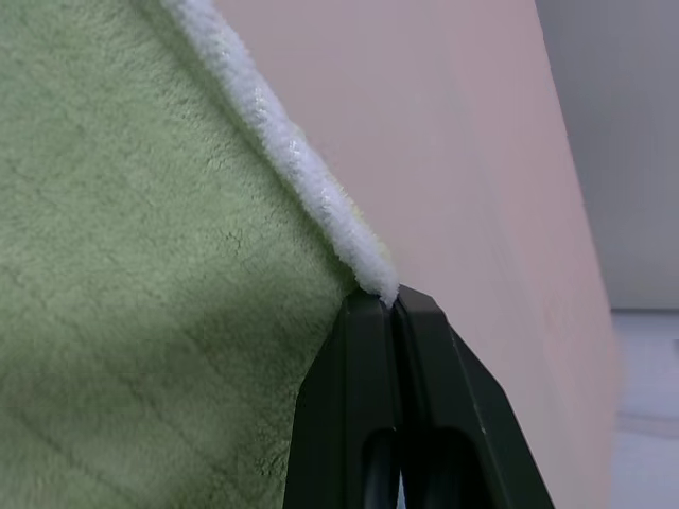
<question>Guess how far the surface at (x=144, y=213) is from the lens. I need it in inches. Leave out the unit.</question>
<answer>3.0</answer>
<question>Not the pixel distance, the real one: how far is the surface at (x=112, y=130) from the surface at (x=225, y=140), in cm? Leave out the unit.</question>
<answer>2.0</answer>
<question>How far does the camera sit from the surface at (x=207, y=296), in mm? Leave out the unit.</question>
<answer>81</answer>
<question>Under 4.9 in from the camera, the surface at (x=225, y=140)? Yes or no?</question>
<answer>Yes.</answer>
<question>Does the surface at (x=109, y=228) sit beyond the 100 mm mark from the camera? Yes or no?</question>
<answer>No.</answer>
